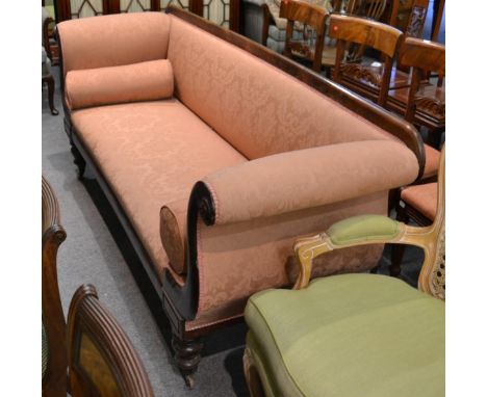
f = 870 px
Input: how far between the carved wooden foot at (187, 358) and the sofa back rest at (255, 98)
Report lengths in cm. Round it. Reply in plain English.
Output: A straight line from the carved wooden foot at (187, 358) to the sofa back rest at (255, 98) would be 116 cm long.
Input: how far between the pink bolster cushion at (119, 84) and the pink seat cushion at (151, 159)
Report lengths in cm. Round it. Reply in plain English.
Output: A straight line from the pink bolster cushion at (119, 84) to the pink seat cushion at (151, 159) would be 73 cm long.
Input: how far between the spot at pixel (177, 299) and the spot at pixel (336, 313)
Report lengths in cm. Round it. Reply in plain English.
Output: A straight line from the spot at pixel (177, 299) to the spot at pixel (336, 313) would be 61 cm long.
